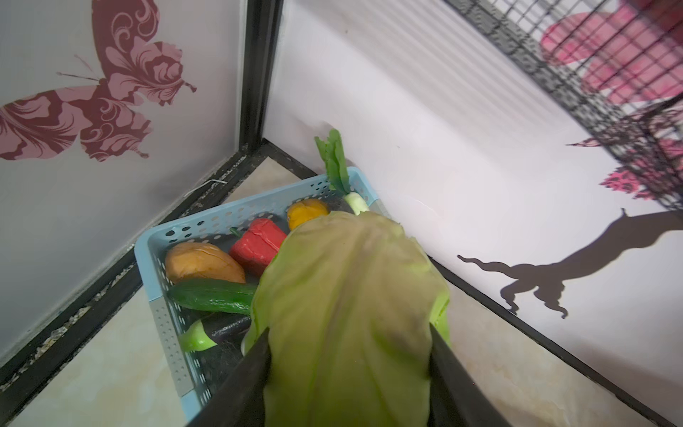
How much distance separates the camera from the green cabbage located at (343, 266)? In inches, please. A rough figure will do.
3 inches

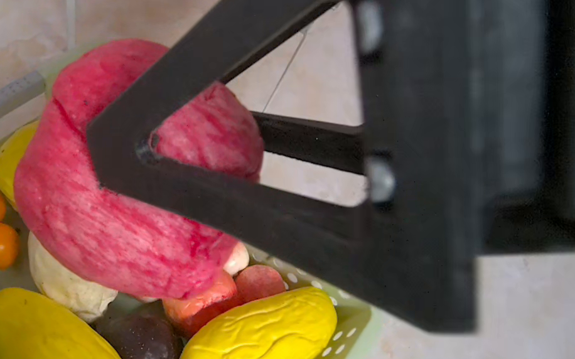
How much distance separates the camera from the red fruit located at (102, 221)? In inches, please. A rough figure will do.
4 inches

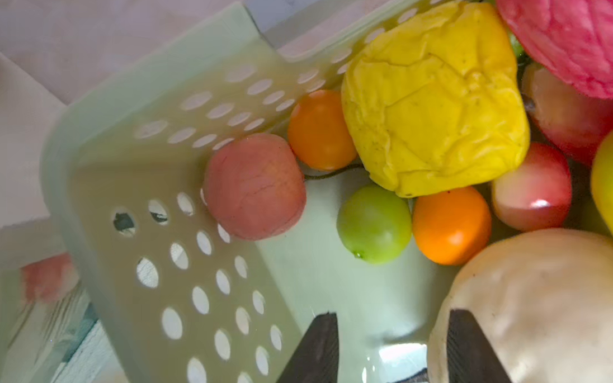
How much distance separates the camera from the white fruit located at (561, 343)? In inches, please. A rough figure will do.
4 inches

